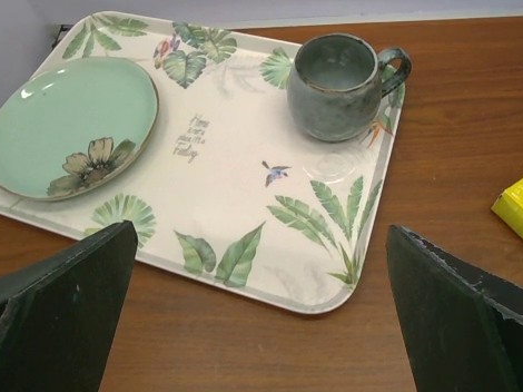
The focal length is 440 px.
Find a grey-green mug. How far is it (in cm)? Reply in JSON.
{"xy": [336, 90], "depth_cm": 39.4}
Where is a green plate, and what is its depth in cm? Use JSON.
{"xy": [77, 124], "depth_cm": 49.5}
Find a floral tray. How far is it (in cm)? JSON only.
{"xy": [249, 207], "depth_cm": 43.5}
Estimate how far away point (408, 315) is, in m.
0.12
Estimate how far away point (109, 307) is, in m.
0.12
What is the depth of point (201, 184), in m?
0.45
